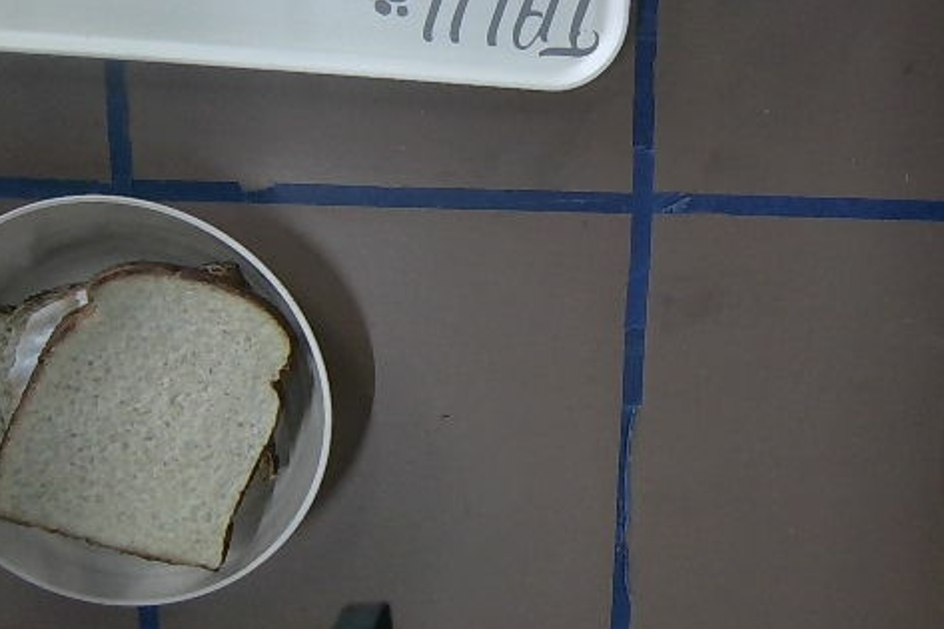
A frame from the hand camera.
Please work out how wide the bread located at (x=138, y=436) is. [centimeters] About 11.0 centimeters.
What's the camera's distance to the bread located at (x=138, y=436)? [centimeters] Somewhere near 43.6 centimeters.
